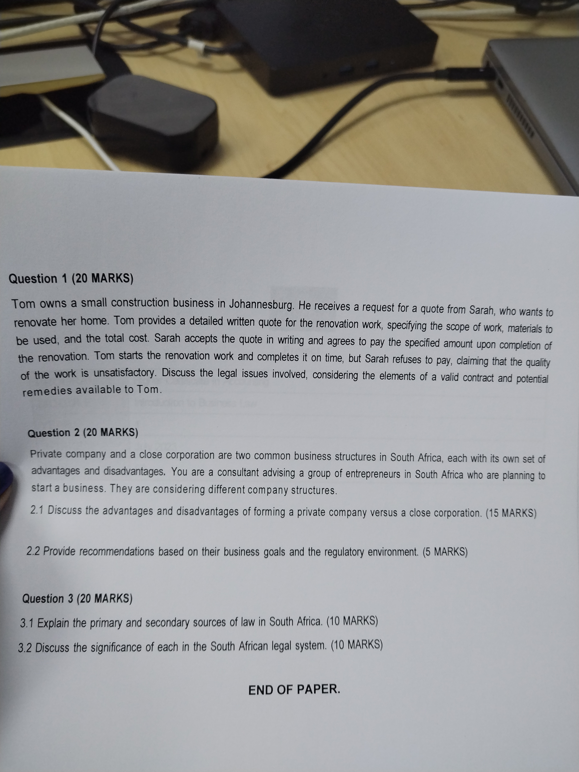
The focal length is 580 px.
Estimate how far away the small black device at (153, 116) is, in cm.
39.7
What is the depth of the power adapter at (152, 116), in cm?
39.7
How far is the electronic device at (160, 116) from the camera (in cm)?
39.7
